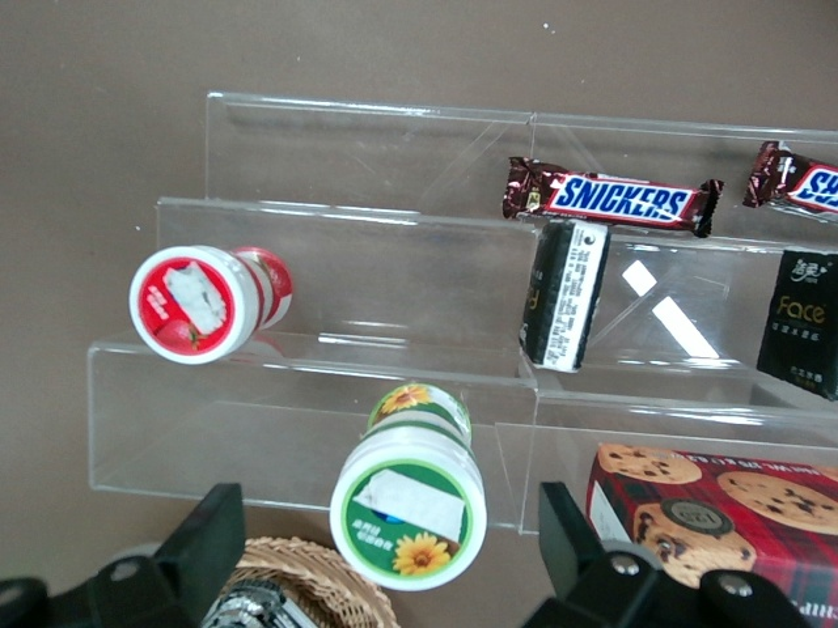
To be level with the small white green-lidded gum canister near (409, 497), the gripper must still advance 17 millimeters.
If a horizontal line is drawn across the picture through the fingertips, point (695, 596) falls below it.
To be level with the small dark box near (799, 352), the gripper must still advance 120 millimeters.
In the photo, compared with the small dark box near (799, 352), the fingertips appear lower.
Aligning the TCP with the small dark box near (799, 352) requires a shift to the right.
